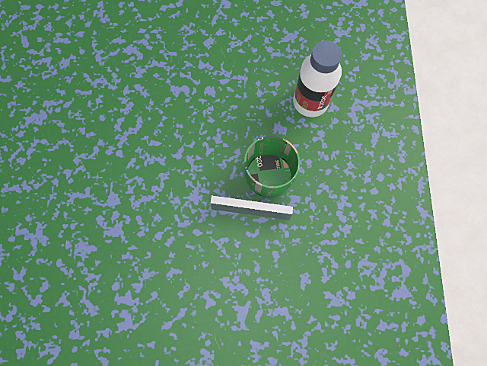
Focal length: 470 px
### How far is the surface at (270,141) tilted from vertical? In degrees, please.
2 degrees

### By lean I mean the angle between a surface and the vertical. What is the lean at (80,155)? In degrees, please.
90 degrees

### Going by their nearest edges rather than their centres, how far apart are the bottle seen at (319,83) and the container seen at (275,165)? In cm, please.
6 cm

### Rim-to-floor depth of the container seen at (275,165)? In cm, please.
4 cm

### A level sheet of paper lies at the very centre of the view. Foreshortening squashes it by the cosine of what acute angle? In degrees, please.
19 degrees

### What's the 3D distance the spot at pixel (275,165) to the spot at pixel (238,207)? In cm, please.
7 cm

